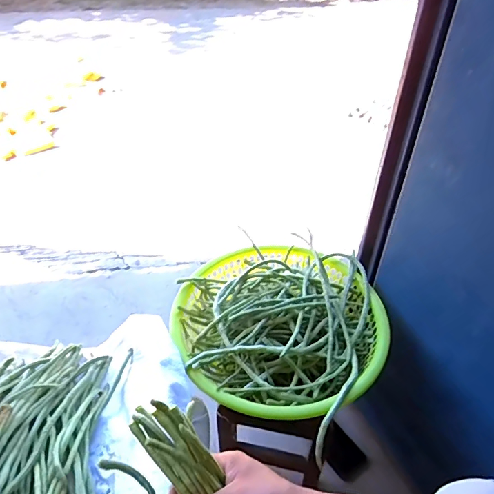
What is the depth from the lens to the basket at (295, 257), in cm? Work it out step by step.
Edges: (169, 333), (390, 333)
True size parallel to the image plane ≈ 38.4 cm
Size in pixels = 390 - 169 = 221 px
Focal length ≈ 400 px
Distance = focal length × true size / size in pixels = 400 × 38.4 / 221 = 69.5 cm
